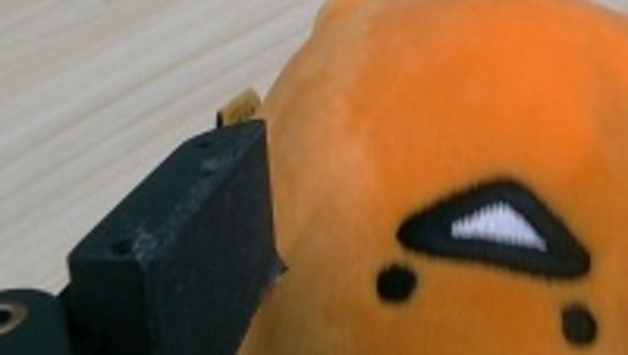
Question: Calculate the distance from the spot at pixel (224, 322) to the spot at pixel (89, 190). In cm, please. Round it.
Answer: 17 cm

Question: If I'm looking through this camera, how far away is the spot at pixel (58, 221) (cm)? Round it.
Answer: 23 cm

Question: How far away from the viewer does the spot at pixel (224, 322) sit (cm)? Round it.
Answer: 8 cm

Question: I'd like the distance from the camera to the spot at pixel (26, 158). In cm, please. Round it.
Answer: 24 cm

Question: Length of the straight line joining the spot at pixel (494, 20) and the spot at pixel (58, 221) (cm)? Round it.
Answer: 16 cm

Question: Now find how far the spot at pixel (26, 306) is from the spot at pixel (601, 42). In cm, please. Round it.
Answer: 10 cm

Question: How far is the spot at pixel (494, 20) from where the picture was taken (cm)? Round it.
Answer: 11 cm

